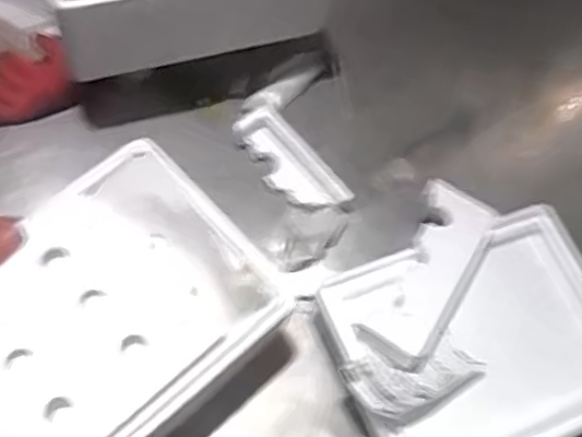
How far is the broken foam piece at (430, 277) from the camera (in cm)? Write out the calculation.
Opposite edges: (471, 197), (385, 360)
True size ≈ 18.5 cm
Size in pixels = sqrt((471 - 385)^2 + (360 - 197)^2) = 184 px
Focal length ≈ 670 px
Distance from the camera = focal length * true size / size in pixels = 670 * 18.5 / 184 = 67.4 cm
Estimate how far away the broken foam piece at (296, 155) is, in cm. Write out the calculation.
Opposite edges: (244, 114), (331, 207)
True size ≈ 14.6 cm
Size in pixels = sqrt((331 - 244)^2 + (207 - 114)^2) = 127 px
Distance from the camera = focal length * true size / size in pixels = 670 * 14.6 / 127 = 77.0 cm
